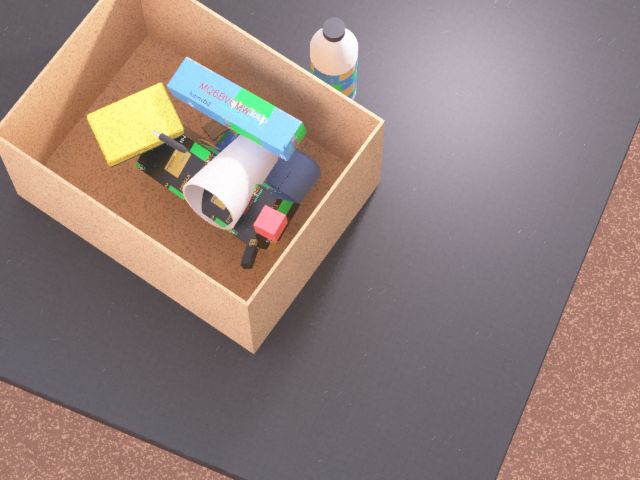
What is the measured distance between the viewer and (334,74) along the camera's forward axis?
8.189ft

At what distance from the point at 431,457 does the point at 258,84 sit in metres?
0.554

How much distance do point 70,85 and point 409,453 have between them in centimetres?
66.6

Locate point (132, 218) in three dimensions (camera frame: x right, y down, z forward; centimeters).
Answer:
(-25.7, -2.9, 255.8)

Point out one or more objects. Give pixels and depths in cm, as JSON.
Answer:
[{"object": "sponge", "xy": [135, 124], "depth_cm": 243.8}, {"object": "cup", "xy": [231, 178], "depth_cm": 239.6}]

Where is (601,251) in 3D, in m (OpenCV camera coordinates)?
(0.519, 0.021, 3.441)

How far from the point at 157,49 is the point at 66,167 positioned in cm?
21.6

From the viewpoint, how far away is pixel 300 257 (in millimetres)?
2400

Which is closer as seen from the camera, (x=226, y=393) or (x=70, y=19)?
(x=226, y=393)

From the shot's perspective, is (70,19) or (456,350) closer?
(456,350)

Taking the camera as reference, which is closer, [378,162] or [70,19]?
[378,162]

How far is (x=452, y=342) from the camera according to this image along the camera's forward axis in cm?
250.3

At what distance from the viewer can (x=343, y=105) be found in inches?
94.57

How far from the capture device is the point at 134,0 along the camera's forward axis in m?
2.524

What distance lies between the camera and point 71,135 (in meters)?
2.598

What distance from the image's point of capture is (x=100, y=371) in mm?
2491

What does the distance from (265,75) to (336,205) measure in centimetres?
21.4

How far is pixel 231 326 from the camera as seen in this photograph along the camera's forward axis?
2441 mm
